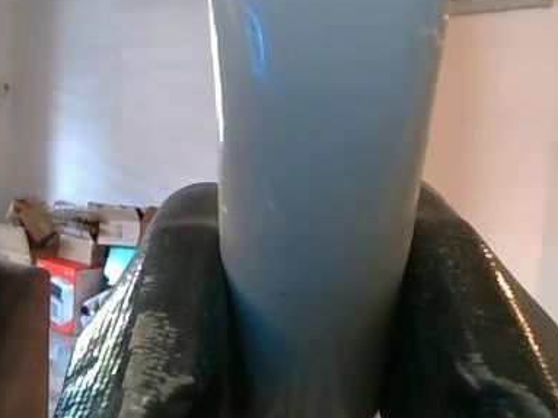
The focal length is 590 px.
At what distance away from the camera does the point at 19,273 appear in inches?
37.17

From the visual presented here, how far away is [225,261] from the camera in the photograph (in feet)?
0.220

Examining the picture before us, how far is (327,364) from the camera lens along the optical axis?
0.221ft

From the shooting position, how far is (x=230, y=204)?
0.063 m

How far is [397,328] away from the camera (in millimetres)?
67

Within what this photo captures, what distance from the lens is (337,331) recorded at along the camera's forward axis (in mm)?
65

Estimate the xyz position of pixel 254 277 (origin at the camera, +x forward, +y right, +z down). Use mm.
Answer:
(63, -3, 7)

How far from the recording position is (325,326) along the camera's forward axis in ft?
0.211

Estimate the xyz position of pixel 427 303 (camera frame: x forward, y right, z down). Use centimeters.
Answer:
(6.1, 1.5, 0.9)

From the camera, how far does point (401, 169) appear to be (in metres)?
0.060

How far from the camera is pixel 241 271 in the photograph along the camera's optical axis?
64 mm

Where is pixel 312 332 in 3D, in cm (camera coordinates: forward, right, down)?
(6.5, 0.3, 1.3)
